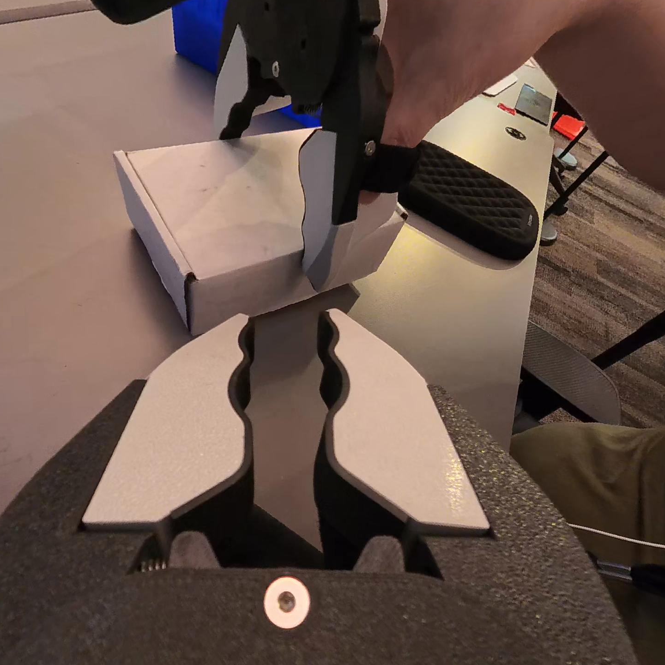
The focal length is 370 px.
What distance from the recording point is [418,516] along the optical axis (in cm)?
6.5

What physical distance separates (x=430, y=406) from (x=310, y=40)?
0.498 ft

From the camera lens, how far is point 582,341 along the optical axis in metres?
1.636

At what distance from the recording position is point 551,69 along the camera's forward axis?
0.712ft

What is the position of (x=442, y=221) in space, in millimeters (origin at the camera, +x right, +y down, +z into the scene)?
(103, -109, 386)

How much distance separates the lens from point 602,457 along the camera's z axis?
0.293m

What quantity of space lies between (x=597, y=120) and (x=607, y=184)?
10.468ft

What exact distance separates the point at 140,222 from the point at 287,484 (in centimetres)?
17.7

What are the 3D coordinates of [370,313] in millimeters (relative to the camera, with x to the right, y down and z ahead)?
(25, -13, 286)

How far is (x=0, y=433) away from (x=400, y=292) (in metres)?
0.271

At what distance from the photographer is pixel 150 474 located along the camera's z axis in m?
0.066

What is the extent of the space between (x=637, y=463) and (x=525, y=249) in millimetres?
206

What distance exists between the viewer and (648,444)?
29.3cm

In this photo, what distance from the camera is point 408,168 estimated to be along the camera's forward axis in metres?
0.195

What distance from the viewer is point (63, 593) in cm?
4.8

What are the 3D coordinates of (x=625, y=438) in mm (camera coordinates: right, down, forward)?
(218, 82, 311)

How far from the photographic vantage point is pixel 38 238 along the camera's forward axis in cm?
21.8

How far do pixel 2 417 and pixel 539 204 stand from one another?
0.567 meters
